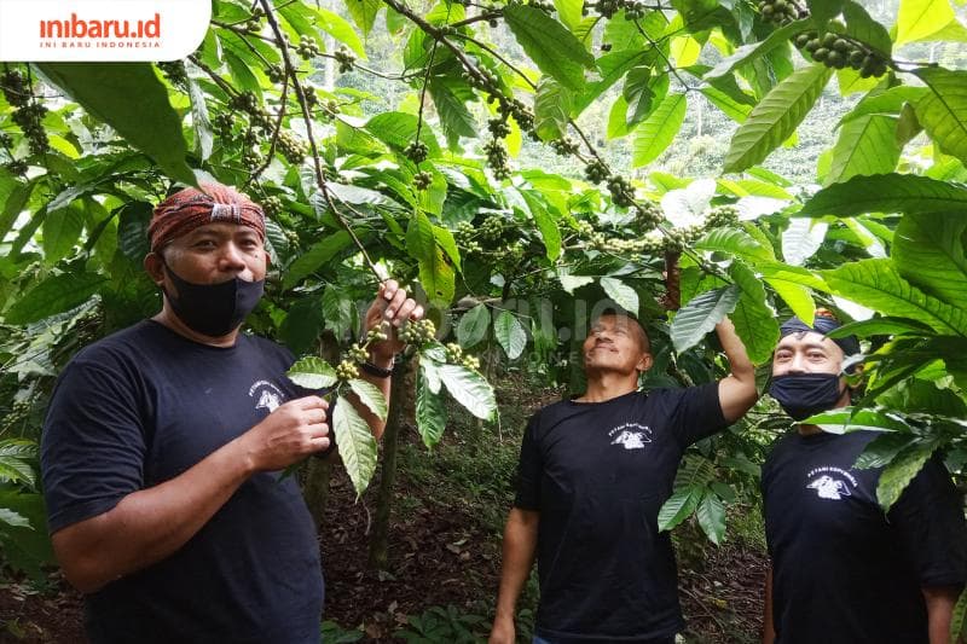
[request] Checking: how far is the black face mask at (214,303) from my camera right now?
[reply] 1.34 meters
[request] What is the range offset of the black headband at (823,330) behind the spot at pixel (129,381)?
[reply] 0.50 meters
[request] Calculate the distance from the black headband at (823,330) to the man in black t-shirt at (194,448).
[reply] 1.27 meters
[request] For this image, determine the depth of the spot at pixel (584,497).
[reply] 1.75 meters
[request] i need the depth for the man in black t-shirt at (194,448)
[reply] 1.23 meters
